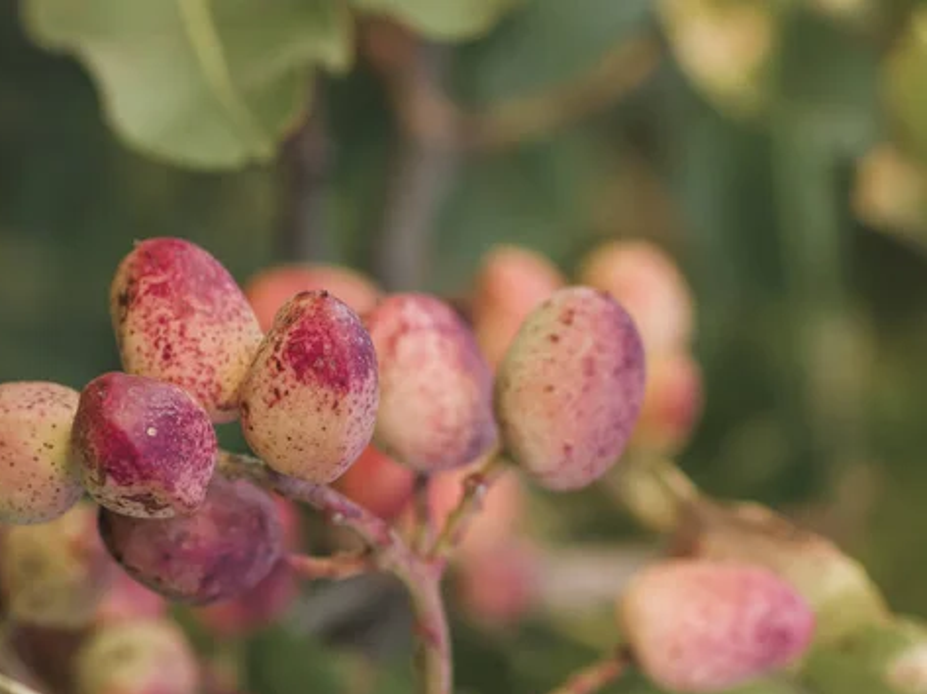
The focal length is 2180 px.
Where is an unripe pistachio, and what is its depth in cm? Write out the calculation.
Location: (712, 624)
Edges: (622, 622), (812, 626)
Apparent span = √((812 − 622)² + (626 − 622)²) = 190 px
Real span ≈ 2.1 cm
Distance = focal length × real span ÷ apparent span = 2180 × 2.1 ÷ 190 = 24.1 cm
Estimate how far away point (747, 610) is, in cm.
23.4
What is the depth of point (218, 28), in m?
0.280
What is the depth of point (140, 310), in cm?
20.3
